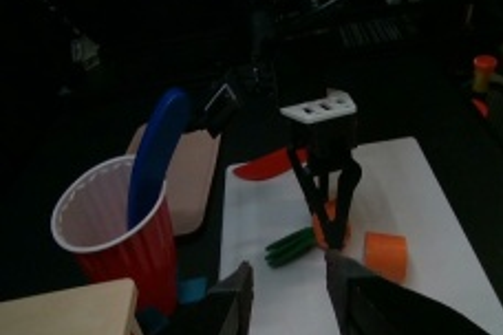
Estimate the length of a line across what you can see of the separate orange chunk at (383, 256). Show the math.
Physical size ≈ 4.4 cm
Endpoints: (364, 253), (409, 261)
Size in pixels = √((409 − 364)² + (261 − 253)²) = 46 px
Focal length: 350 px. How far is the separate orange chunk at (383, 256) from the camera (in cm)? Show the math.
Depth = focal length × physical size / size in pixels = 350 × 4.4 / 46 = 33.5 cm
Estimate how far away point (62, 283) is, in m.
0.398
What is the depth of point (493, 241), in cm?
37.1
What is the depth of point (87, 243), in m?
0.312
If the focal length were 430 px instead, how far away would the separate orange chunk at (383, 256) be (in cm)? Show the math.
Depth = focal length × physical size / size in pixels = 430 × 4.4 / 46 = 41.1 cm
